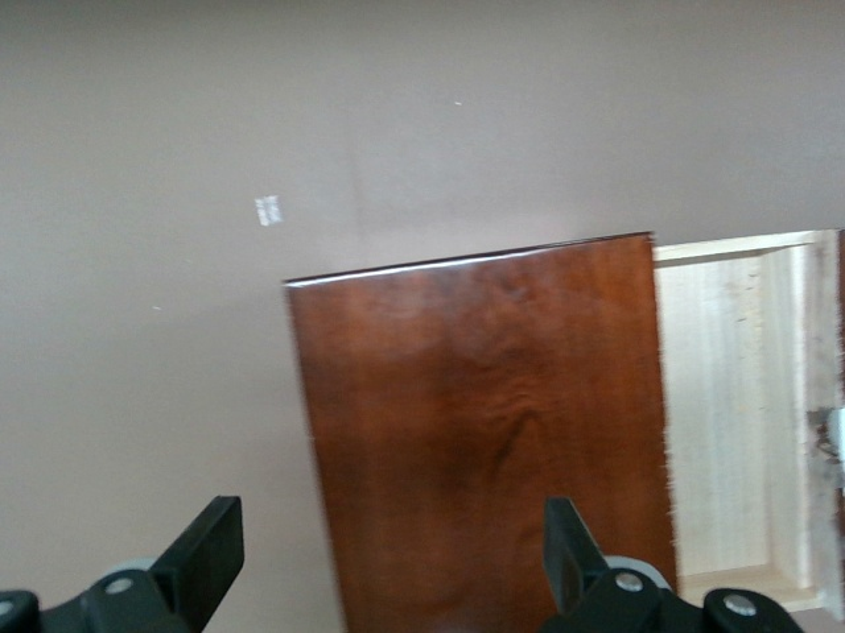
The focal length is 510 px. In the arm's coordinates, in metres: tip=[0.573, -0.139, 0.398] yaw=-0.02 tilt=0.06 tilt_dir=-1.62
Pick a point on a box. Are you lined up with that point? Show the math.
Box: at (475, 422)
Spot straight below the gripper: (412, 370)
Gap right in the picture ~ 0.044 m
Gap up in the picture ~ -0.039 m
Picture right, in the arm's axes = (cos(yaw), sin(yaw)) = (cos(-0.02), sin(-0.02)) = (1.000, -0.020)
Picture up, in the arm's axes = (-sin(yaw), cos(yaw)) = (0.020, 1.000)
Move = gap right * picture right + gap up * picture up = 0.044 * (1.000, -0.020) + (-0.039) * (0.020, 1.000) = (0.043, -0.040) m
New position = tip + move = (0.573, -0.139) + (0.043, -0.040) = (0.616, -0.179) m
Distance to move = sqrt(0.043**2 + (-0.040)**2) = 0.059 m
Lined up (within 0.02 m)? 0.059 >= 0.02, so no
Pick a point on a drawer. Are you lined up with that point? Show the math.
Drawer: at (733, 409)
Spot straight below the gripper: (412, 370)
Gap right in the picture ~ 0.284 m
Gap up in the picture ~ -0.063 m
Picture right, in the arm's axes = (cos(yaw), sin(yaw)) = (cos(-0.02), sin(-0.02)) = (1.000, -0.020)
Picture up, in the arm's axes = (-sin(yaw), cos(yaw)) = (0.020, 1.000)
Move = gap right * picture right + gap up * picture up = 0.284 * (1.000, -0.020) + (-0.063) * (0.020, 1.000) = (0.283, -0.069) m
New position = tip + move = (0.573, -0.139) + (0.283, -0.069) = (0.856, -0.208) m
Distance to move = sqrt(0.283**2 + (-0.069)**2) = 0.291 m
Lined up (within 0.02 m)? 0.291 >= 0.02, so no
